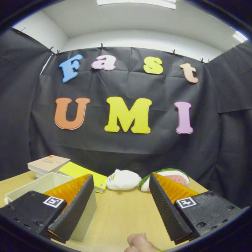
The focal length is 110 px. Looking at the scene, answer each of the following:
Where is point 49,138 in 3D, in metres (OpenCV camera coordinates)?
(-0.660, 0.118, 0.802)

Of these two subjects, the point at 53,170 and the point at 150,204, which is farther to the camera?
the point at 53,170

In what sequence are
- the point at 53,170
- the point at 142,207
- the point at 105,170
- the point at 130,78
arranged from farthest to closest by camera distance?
the point at 130,78, the point at 105,170, the point at 53,170, the point at 142,207

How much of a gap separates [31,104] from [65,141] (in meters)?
0.580

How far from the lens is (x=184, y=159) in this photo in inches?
32.93

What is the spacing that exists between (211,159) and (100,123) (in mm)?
1081

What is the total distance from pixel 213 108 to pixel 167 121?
0.535m

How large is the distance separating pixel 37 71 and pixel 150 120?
1.335 m

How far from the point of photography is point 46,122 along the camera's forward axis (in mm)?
820

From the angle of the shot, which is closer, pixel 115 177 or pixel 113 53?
pixel 115 177

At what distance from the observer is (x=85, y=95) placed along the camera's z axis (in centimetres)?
91.1

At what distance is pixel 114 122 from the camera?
0.885 meters

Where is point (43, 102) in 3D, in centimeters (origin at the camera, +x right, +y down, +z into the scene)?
(-77.0, -25.9, 83.4)

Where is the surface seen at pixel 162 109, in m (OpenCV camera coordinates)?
(0.304, -0.160, 0.898)

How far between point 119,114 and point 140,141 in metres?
0.285

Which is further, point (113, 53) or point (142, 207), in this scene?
point (113, 53)

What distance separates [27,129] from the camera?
2.457 feet

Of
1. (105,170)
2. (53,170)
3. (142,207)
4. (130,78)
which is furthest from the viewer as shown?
(130,78)

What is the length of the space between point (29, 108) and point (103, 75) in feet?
2.659

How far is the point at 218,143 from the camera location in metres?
0.780

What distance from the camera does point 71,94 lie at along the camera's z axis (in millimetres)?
903

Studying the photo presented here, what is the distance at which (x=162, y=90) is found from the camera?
3.020 ft

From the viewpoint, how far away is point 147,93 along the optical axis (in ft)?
2.999
